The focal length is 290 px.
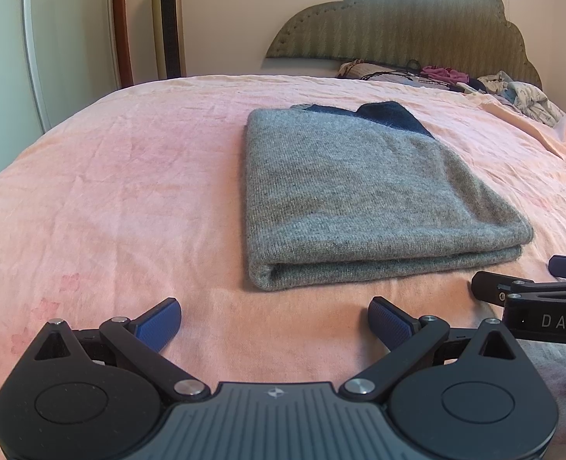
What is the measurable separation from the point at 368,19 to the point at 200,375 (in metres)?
1.623

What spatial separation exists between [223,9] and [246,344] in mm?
1512

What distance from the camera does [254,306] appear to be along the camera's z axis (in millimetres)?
148

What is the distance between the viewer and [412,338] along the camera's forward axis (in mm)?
81

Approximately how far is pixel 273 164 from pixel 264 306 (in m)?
0.107

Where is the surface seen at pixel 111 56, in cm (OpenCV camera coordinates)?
(-85.5, -88.1, 108.5)

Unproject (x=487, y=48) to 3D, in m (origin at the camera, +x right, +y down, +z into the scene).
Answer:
(1.289, -1.134, 1.206)

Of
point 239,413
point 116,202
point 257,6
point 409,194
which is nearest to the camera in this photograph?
point 239,413

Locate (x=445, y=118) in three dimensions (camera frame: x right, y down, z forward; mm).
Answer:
(304, -208, 452)

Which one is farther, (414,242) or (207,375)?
(414,242)

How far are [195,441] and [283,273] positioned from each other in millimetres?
116

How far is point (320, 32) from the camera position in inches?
47.32

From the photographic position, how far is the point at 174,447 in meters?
0.039

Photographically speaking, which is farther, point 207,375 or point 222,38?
point 222,38

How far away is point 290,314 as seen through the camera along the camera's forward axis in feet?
0.477

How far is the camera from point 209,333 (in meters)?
0.134

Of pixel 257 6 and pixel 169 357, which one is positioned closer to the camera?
pixel 169 357

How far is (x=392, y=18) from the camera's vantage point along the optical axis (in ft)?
3.763

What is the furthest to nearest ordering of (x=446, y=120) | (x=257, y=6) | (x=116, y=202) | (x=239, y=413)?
(x=257, y=6), (x=446, y=120), (x=116, y=202), (x=239, y=413)

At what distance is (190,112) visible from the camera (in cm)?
41.4

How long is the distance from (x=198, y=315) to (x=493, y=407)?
135 millimetres

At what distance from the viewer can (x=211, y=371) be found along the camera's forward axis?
11.8 cm

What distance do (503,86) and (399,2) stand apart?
2.574 ft
